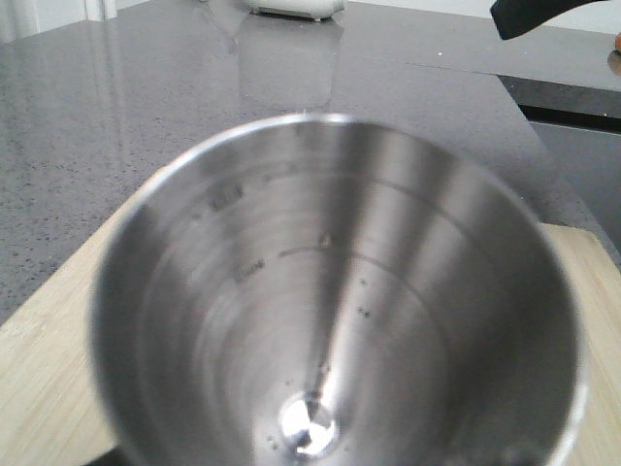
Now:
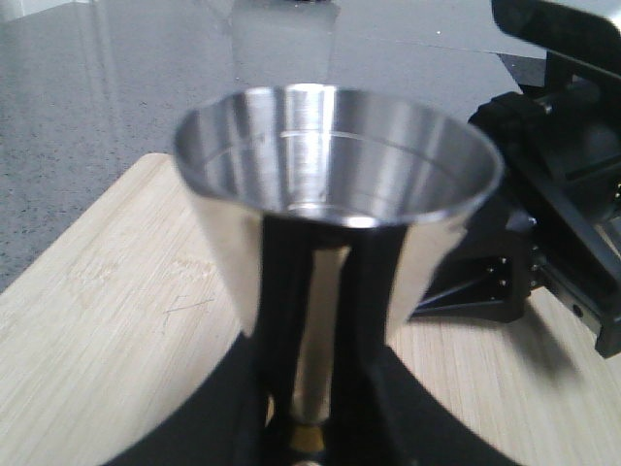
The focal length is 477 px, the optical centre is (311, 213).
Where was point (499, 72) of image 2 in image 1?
[499, 92]
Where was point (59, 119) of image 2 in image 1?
[75, 133]
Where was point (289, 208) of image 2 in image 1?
moved
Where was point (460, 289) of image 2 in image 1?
moved
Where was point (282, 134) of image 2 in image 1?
moved
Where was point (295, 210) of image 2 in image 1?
moved
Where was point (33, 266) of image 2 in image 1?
[58, 271]
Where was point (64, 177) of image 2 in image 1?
[82, 188]
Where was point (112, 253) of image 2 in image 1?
hidden
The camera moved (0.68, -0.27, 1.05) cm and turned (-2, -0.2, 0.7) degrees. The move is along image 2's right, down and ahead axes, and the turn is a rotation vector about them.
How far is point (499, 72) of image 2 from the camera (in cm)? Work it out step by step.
In image 1: (499, 92)
Lens distortion: small
Without the rotation = (499, 92) rotated by (2, 0.2, -0.7) degrees = (501, 72)
Disparity in x = 501 - 499 = 2 px, too small to triangulate
Depth ~ 59.9 cm
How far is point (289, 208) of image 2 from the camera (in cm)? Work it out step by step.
In image 1: it moved, so can't triangulate
Depth ~ 9.2 cm
